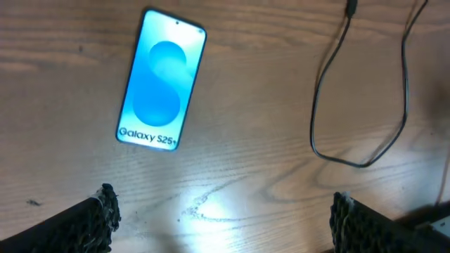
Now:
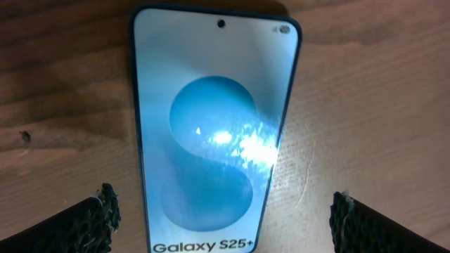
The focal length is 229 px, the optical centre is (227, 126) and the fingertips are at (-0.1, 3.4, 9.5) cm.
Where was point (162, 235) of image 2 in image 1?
[127, 123]
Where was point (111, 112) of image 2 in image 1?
[123, 47]
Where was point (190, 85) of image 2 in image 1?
[161, 42]
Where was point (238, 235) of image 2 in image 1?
[168, 134]
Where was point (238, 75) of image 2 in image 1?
[180, 44]
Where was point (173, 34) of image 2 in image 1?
[159, 21]
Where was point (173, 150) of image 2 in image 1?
[147, 71]
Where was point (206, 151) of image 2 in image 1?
[162, 75]
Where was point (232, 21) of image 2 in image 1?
[181, 23]
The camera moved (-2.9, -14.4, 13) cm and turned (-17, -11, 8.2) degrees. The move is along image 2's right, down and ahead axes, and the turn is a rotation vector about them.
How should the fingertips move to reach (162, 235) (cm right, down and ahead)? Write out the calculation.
Same point in image 1: (127, 123)
Lens distortion: small
With the camera's turn undone = (127, 123) rotated by (17, 11, -8.2) degrees = (169, 66)
Parallax in y = 66 - 235 = -169 px
Pixels from centre = 66 - 126 = -60 px
Depth = (focal length · move down - pixels from centre · move ahead) / parallax = (229 · (-14.4) - (-60) · 13) / (-169) = (-3297.6 - (-780)) / (-169) = -2517.6 / (-169) = 14.9 cm
Right of the camera = (x - centre x) · depth / focal length = (162 - 227) · 14.9 / 229 = -4.2 cm
Down from the camera = (y - centre y) · depth / focal length = (235 - 126) · 14.9 / 229 = 7.1 cm
Offset = (right, down, depth) - fingertips = (-4.2, 7.1, 14.9) - (-0.1, 3.4, 9.5) = (-4.1, 3.7, 5.4) cm
If I closed now, would that point be between the fingertips? no
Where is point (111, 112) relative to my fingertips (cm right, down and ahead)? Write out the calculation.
Same point in image 1: (123, 47)
Lens distortion: small
With the camera's turn undone = (123, 47) rotated by (17, 11, -8.2) degrees = (146, -15)
Parallax in y = -15 - 112 = -127 px
Pixels from centre = -15 - 126 = -141 px
Depth = (focal length · move down - pixels from centre · move ahead) / parallax = (229 · (-14.4) - (-141) · 13) / (-127) = (-3297.6 - (-1833)) / (-127) = -1464.6 / (-127) = 11.5 cm
Right of the camera = (x - centre x) · depth / focal length = (111 - 227) · 11.5 / 229 = -5.8 cm
Down from the camera = (y - centre y) · depth / focal length = (112 - 126) · 11.5 / 229 = -0.7 cm
Offset = (right, down, depth) - fingertips = (-5.8, -0.7, 11.5) - (-0.1, 3.4, 9.5) = (-5.7, -4.1, 2.0) cm
If I closed now, would that point be between the fingertips? no
